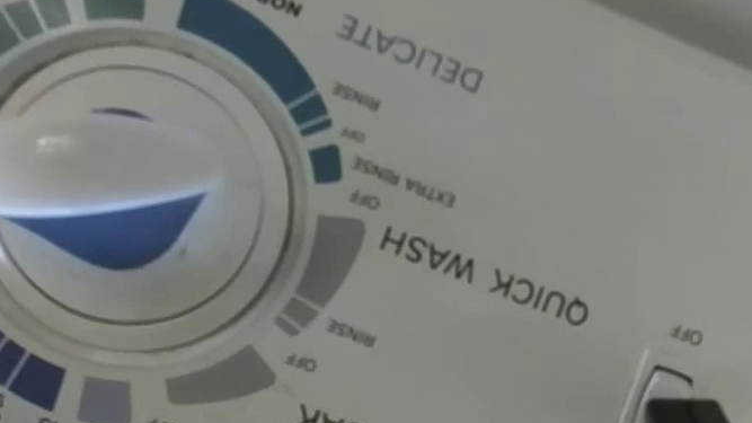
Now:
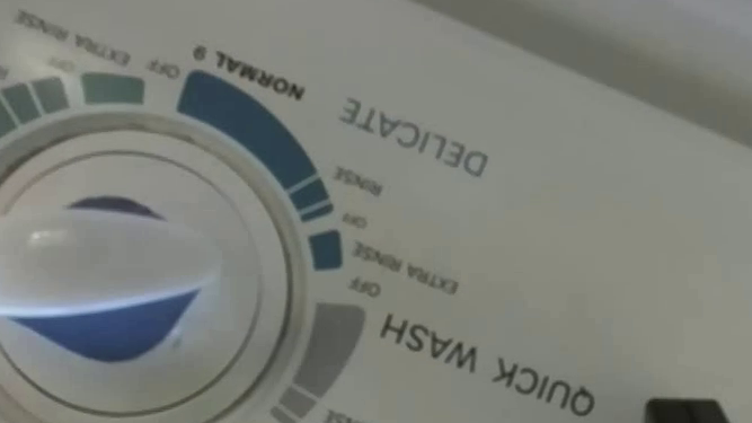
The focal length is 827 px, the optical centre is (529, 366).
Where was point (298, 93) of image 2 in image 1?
[295, 9]
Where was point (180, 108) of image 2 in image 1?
[180, 24]
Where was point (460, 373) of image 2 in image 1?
[458, 284]
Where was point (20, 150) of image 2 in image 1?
[25, 65]
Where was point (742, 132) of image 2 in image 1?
[734, 52]
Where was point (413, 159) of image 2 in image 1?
[409, 75]
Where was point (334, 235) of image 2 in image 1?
[333, 149]
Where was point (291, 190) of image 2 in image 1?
[290, 105]
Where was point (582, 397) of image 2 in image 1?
[576, 307]
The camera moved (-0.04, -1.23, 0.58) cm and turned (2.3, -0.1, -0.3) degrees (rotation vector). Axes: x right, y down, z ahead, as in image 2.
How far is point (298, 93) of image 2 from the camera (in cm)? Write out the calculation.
In image 1: (295, 9)
Lens distortion: small
Without the rotation = (295, 9) rotated by (-2.3, 0.1, 0.3) degrees = (302, 47)
Disparity in y = 47 - 93 = -46 px
Pixels from centre = 47 - 366 = -319 px
Depth = (focal length * move down - pixels from centre * move ahead) / disparity = (827 * (-1.23) - (-319) * 0.58) / (-46) = (-1017.21 - (-185.02)) / (-46) = -832.19 / (-46) = 18.1 cm
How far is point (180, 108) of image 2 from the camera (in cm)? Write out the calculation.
In image 1: (180, 24)
Lens distortion: small
Without the rotation = (180, 24) rotated by (-2.3, 0.1, 0.3) degrees = (189, 61)
Disparity in y = 61 - 108 = -47 px
Pixels from centre = 61 - 366 = -305 px
Depth = (focal length * move down - pixels from centre * move ahead) / disparity = (827 * (-1.23) - (-305) * 0.58) / (-47) = (-1017.21 - (-176.9)) / (-47) = -840.31 / (-47) = 17.9 cm
